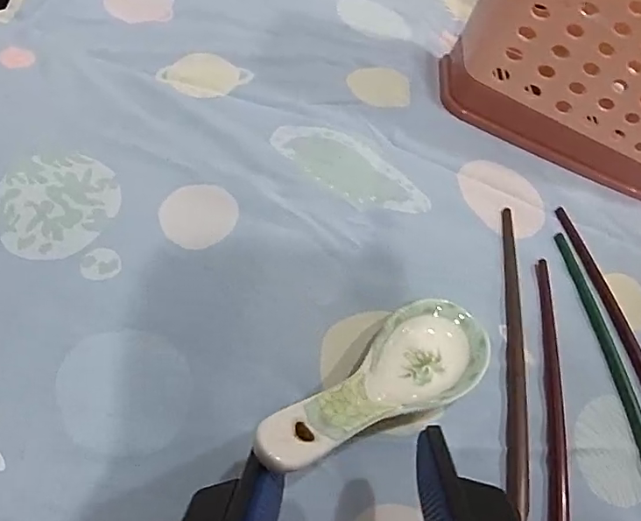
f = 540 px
The distance from the camera to pixel 528,264 is 228 mm.
In the real scene, pixel 313,483 and pixel 486,169 are separated by 176 mm, point to point.
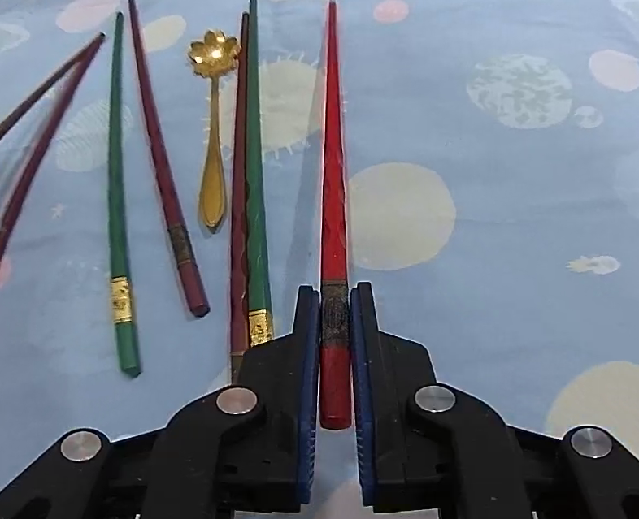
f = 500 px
The distance from the camera to pixel 260,236 is 199 mm.
In the real scene, pixel 502,145 and pixel 301,51 are separated by 116 mm, point to point.
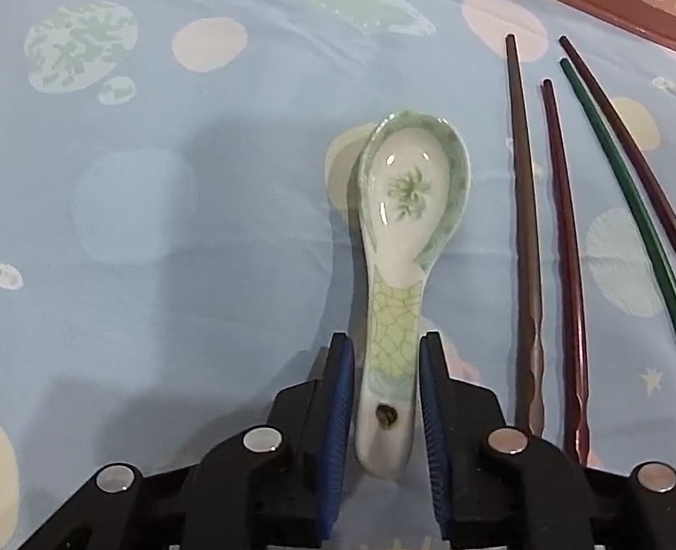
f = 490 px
The distance from the camera to pixel 180,76 is 161 mm.
In the real scene, pixel 528,350 and pixel 238,358 are separated by 89 mm, point to point.
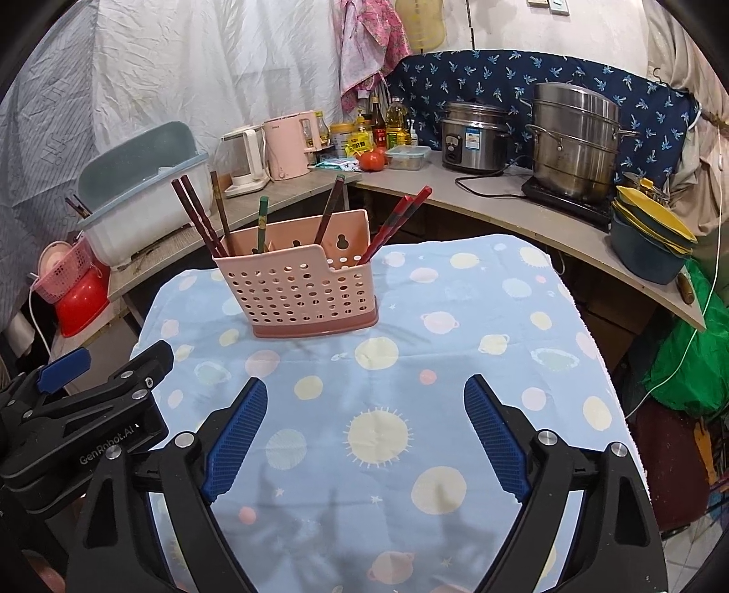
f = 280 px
The distance from the camera to pixel 238,208 is 710 mm.
In the real scene, pixel 248,286 and pixel 238,208 are separated by 509 mm, point to point.
